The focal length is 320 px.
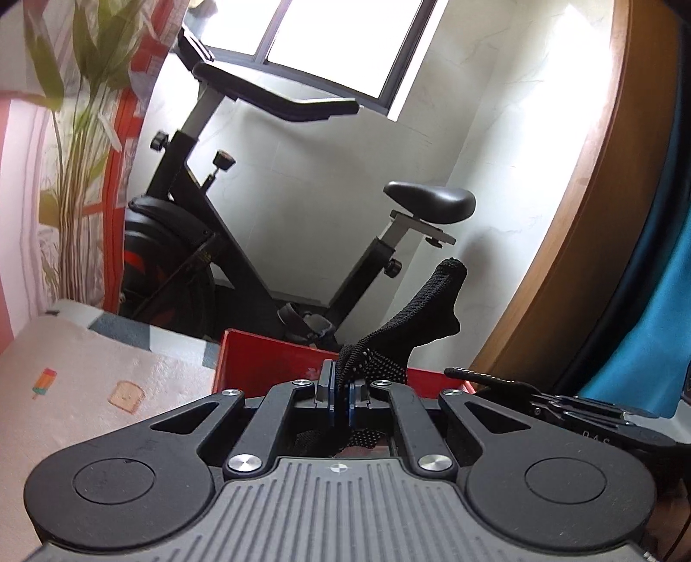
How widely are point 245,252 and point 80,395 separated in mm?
837

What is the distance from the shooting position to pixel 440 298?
142mm

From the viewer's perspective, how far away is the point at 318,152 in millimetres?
962

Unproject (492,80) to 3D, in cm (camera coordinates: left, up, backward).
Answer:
(-54.8, 75.7, -88.2)

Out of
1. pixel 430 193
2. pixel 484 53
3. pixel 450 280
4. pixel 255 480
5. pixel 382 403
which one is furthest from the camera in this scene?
pixel 484 53

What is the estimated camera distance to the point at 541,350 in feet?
2.206

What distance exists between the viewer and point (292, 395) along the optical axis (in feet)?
0.311

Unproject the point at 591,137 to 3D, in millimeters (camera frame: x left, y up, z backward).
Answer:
(-541, 330, -474)

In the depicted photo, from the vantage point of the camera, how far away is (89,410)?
0.853ft

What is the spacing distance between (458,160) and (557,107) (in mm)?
451

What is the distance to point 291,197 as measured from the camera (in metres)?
1.012

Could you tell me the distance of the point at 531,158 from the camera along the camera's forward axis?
0.683m

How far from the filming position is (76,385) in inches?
10.83

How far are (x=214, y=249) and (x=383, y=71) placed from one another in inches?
34.97

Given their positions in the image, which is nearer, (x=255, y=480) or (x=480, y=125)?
(x=255, y=480)

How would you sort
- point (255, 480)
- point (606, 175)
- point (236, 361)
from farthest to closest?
point (606, 175) > point (236, 361) > point (255, 480)

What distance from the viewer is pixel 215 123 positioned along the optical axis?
86.1 centimetres

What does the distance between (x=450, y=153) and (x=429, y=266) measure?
0.411 m

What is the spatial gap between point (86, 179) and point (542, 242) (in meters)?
0.884

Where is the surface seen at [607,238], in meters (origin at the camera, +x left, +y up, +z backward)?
(-0.614, 0.121, -0.545)

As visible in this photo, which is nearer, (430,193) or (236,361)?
(236,361)

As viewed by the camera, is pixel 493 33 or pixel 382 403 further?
pixel 493 33

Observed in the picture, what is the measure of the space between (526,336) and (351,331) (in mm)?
766
